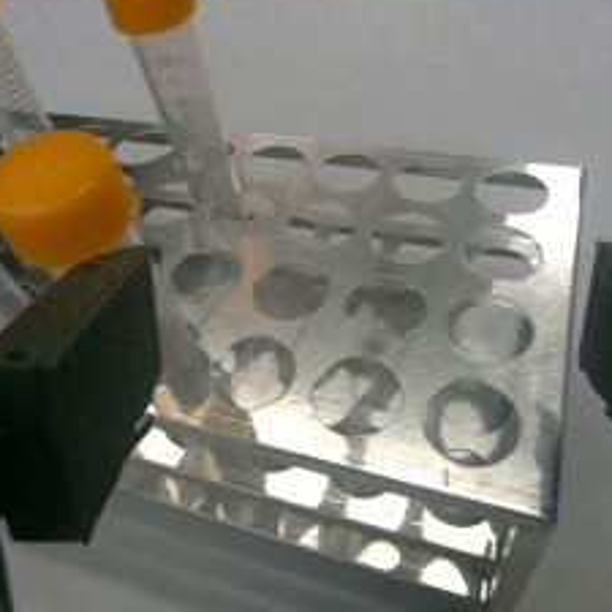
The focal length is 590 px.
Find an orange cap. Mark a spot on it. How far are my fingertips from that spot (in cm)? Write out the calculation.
Where the fingertips would meet: at (375, 319), depth ≈ 11.2 cm
Orange cap: at (58, 202), depth ≈ 8.8 cm
Ahead = object depth - fingertip depth = 8.8 - 11.2 = -2.4 cm
Right of the fingertips ≈ -4.9 cm
Down from the fingertips ≈ -1.9 cm
Distance = sqrt(ahead^2 + right^2 + down^2) = sqrt((-2.4)^2 + (-4.9)^2 + (-1.9)^2) = 5.8 cm
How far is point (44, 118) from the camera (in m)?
0.20
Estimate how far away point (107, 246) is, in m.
0.08
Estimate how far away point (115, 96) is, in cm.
36.7
